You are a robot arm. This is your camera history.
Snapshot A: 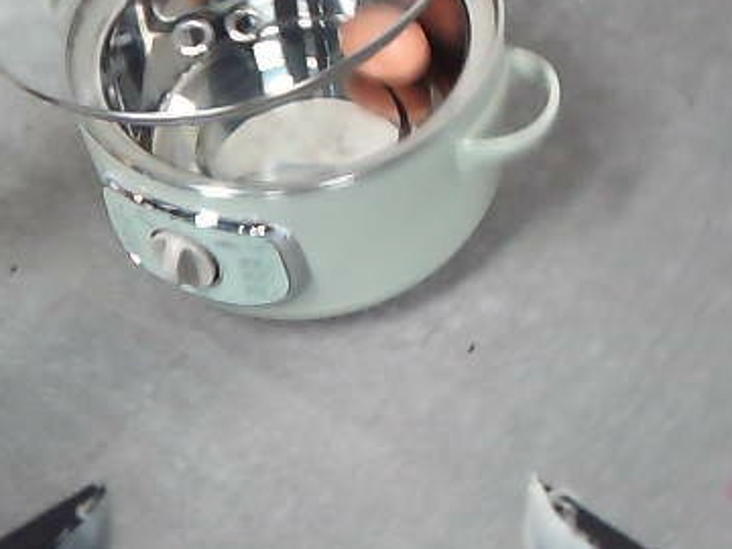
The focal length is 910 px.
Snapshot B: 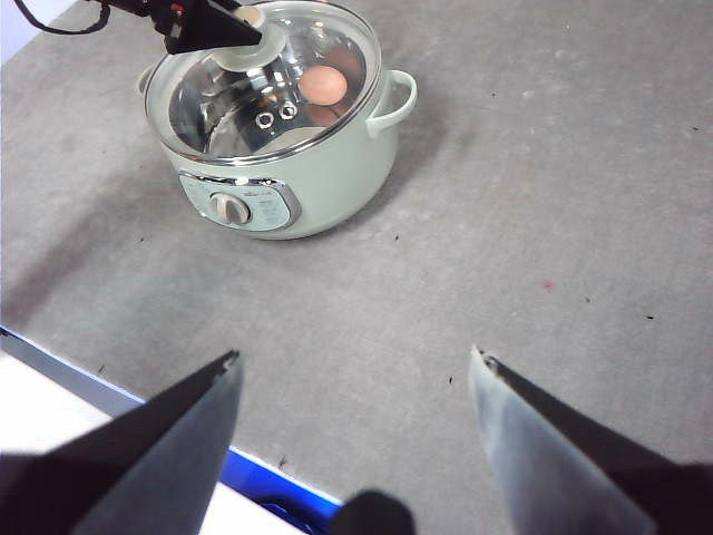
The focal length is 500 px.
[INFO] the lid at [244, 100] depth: 56 cm
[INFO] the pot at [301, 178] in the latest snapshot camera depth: 46 cm
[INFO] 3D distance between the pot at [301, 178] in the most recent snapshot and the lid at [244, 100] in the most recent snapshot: 16 cm
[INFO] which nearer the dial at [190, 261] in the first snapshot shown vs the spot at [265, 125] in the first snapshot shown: the dial at [190, 261] in the first snapshot shown
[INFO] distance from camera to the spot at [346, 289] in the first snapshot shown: 50 cm
